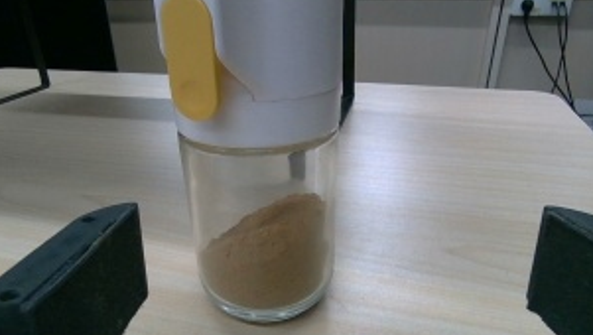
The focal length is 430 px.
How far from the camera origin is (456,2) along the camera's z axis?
139.8 centimetres

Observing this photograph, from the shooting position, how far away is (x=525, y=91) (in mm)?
509

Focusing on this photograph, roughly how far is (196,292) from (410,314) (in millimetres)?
101

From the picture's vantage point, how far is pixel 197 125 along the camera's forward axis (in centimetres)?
13.9

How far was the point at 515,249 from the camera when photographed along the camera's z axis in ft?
0.762

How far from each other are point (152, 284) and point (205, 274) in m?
0.041

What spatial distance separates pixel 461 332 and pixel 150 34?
5.620ft

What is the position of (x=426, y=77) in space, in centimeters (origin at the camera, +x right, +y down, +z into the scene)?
(45.3, -31.0, 151.3)

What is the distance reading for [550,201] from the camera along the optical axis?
0.916 feet

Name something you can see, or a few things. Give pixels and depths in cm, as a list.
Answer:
- spice jar (259, 152): 14.3 cm

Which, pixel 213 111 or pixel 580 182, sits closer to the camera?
pixel 213 111

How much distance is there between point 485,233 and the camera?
247 millimetres

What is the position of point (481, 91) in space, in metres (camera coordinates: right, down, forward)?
(0.219, -0.089, 0.512)

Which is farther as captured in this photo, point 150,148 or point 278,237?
point 150,148

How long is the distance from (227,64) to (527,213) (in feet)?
0.738

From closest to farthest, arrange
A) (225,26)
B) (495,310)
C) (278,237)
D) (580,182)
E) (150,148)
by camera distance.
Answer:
(225,26) < (278,237) < (495,310) < (580,182) < (150,148)

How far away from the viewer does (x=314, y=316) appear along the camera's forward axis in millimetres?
188

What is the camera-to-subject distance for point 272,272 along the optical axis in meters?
0.169
